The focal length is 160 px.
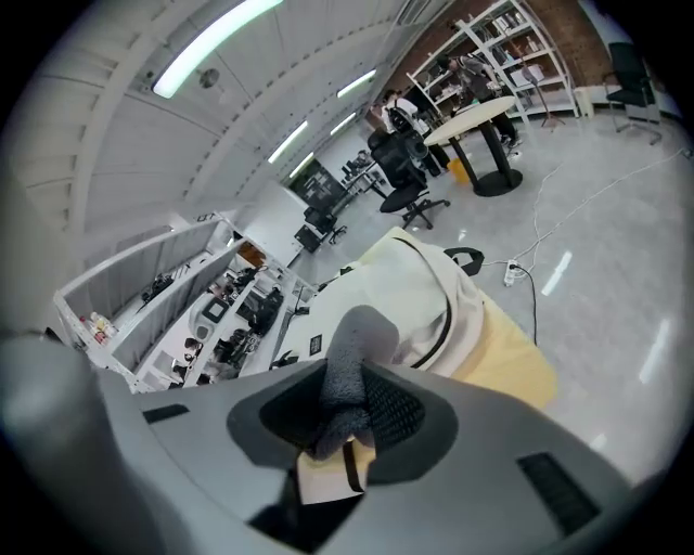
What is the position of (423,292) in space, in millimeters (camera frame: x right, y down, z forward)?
(121, 16, 241)

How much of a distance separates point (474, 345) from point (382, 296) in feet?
0.548

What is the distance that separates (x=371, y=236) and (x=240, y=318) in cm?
378.6

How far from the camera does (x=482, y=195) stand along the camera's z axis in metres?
1.289

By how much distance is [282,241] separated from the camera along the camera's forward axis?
5.396m

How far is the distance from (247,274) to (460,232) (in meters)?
2.246

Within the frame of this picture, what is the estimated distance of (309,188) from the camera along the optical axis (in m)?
5.152

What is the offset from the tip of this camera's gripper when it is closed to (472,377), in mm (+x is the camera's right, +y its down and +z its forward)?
(180, 79, 66)

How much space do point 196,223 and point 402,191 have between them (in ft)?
7.520

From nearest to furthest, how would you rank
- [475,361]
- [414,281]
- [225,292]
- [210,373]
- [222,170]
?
[475,361] → [414,281] → [225,292] → [210,373] → [222,170]

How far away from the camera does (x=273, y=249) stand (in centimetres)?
533.9

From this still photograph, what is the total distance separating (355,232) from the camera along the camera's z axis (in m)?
3.560

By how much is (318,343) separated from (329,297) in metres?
0.129

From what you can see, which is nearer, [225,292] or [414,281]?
[414,281]

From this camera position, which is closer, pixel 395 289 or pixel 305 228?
pixel 395 289

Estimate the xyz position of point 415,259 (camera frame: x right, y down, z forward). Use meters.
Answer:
(0.127, -0.040, 0.282)

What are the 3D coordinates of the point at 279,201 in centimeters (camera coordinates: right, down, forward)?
(-228.9, -277.6, 511.0)

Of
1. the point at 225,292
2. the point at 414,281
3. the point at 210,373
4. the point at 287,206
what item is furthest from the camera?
the point at 287,206

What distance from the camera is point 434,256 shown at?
0.263 metres

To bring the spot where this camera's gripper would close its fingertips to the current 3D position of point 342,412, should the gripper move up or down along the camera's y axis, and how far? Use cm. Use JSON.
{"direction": "down", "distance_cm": 2.8}

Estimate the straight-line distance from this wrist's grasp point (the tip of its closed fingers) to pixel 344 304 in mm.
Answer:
253

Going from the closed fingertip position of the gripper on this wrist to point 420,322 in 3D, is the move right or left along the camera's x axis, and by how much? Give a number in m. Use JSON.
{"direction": "right", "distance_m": 0.114}

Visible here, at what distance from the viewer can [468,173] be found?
132.2 centimetres

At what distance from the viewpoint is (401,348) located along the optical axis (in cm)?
22.4

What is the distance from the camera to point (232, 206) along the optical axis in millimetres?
3406

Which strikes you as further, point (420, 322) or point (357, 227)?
point (357, 227)

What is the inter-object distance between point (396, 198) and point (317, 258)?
127.48 inches
